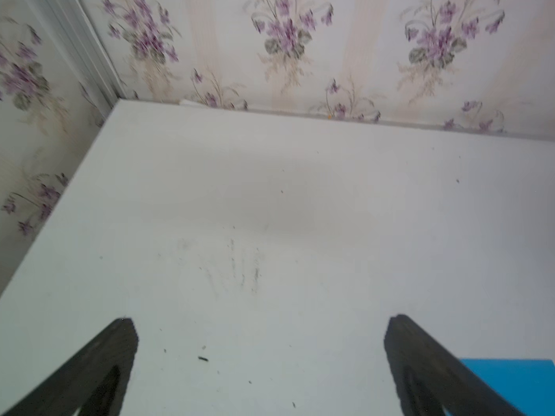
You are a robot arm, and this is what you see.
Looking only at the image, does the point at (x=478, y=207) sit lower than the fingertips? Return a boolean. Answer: False.
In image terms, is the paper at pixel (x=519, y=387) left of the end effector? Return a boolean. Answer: False
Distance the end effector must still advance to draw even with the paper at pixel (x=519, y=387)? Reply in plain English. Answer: Along the gripper's pointing direction, the paper at pixel (x=519, y=387) lies ahead of the fingertips by 7.8 cm.
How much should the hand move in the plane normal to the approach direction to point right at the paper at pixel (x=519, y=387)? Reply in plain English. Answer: To line the gripper up with the paper at pixel (x=519, y=387) in its own frame, it should move 24.7 cm to the right and 19.4 cm down.
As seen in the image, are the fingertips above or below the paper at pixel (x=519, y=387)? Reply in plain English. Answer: In the image, the fingertips are above the paper at pixel (x=519, y=387).
